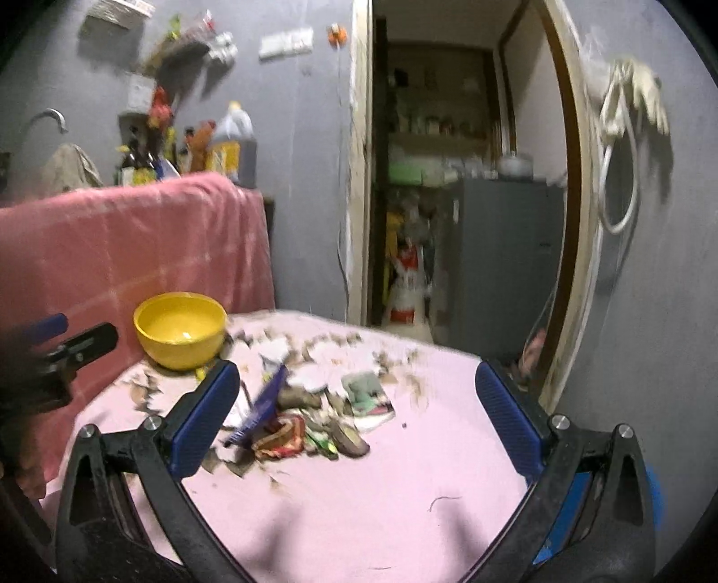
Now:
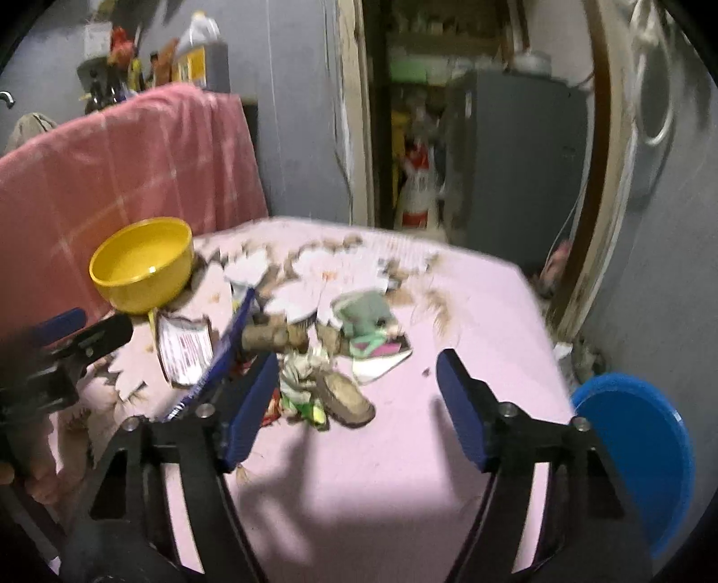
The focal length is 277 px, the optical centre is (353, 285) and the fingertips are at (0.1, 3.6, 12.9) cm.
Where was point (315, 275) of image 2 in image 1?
[326, 360]
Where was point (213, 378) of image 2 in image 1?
[258, 424]
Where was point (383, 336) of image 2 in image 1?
[375, 402]
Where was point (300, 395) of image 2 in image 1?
[320, 435]
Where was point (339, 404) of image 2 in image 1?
[348, 439]
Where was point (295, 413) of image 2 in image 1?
[314, 448]
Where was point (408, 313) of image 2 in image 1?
[392, 389]
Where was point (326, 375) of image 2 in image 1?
[338, 422]
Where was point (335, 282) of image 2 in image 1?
[341, 366]
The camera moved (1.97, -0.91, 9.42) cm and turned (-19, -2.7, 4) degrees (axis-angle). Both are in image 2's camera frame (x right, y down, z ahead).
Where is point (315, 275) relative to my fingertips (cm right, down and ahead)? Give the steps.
Same point in image 1: (326, 360)
Lens distortion: small
Corrected for the turn = (326, 360) rotated by (19, 2.7, -4) degrees = (342, 268)
Disparity in x = 342 - 315 = 27 px
Pixels from centre = 342 - 353 = -11 px
Depth = (focal length * move right - pixels from centre * move ahead) / disparity = (277 * 1.97 - (-11) * 9.42) / 27 = (545.69 - (-103.62)) / 27 = 649.31 / 27 = 24.0 cm
Right of the camera = (x - centre x) * depth / focal length = (315 - 353) * 24.0 / 277 = -3.3 cm
Down from the camera = (y - centre y) * depth / focal length = (275 - 285) * 24.0 / 277 = -0.9 cm
Offset = (right, down, depth) - fingertips = (-3.3, -0.9, 24.0) - (0.1, 3.6, 12.9) = (-3.4, -4.5, 11.1) cm
Between the fingers? no
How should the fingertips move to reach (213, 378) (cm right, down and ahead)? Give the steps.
Same point in image 1: (258, 424)
Lens distortion: too large to triangulate
Depth ~ 13.6 cm
Right of the camera ~ -7.9 cm
Down from the camera ~ 5.3 cm
Offset = (right, down, depth) - fingertips = (-7.9, 5.3, 13.6) - (0.1, 3.6, 12.9) = (-8.0, 1.7, 0.7) cm
Between the fingers? no
